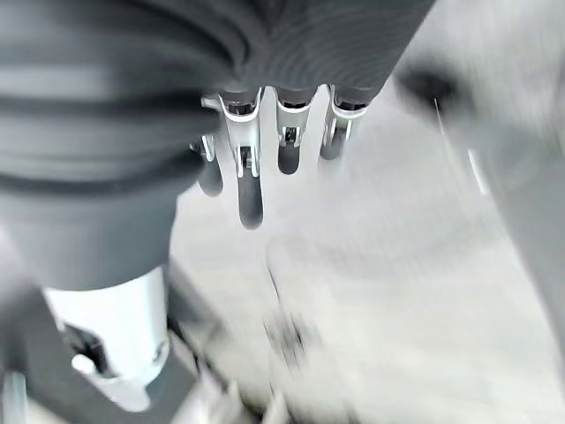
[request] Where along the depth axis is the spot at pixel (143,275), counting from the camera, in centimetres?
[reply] 13.6 cm.
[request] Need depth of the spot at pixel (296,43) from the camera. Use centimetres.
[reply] 6.6 cm.
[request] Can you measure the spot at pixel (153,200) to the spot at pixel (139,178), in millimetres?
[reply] 7 mm.
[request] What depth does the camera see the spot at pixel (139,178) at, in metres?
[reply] 0.061 m.
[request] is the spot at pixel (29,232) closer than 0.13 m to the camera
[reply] Yes.
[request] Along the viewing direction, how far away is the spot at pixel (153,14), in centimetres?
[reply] 4.4 cm.
